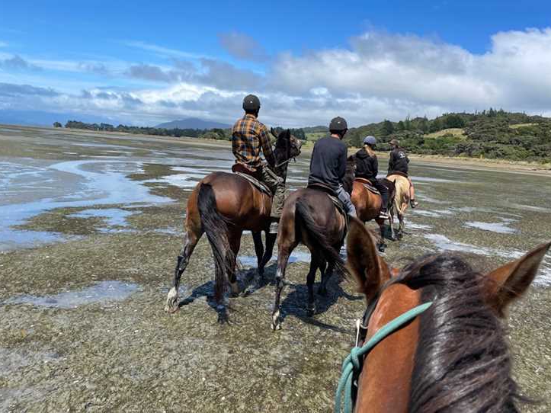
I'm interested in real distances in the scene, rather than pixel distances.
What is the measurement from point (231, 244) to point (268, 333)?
175 centimetres

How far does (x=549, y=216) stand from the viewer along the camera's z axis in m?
16.3

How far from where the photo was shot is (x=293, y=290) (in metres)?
7.17

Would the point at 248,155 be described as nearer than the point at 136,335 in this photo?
No

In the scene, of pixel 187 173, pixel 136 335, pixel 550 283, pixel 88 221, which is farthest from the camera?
pixel 187 173

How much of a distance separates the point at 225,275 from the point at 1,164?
22863mm

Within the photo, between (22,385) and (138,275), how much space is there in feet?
11.0

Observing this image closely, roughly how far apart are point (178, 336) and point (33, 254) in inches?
189

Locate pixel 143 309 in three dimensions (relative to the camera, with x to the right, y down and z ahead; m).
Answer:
(-2.11, 1.65, 5.93)

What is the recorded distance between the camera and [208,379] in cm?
430

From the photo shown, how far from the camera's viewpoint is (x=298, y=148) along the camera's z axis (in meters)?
7.81

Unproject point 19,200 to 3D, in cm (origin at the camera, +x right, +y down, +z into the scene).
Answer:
(-905, -20, 1311)

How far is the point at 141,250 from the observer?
8.71 meters

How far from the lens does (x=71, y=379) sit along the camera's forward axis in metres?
4.13

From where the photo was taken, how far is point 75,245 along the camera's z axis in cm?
868

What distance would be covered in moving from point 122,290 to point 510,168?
196 feet

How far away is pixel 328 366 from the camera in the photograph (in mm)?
4692

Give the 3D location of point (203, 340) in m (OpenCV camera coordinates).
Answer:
(-1.01, 1.87, 5.14)

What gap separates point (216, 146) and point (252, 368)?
7043 centimetres

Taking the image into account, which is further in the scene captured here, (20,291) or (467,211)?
(467,211)

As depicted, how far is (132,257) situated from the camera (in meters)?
8.20

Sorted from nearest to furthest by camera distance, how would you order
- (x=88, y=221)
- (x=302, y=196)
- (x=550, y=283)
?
1. (x=302, y=196)
2. (x=550, y=283)
3. (x=88, y=221)

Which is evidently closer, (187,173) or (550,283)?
(550,283)
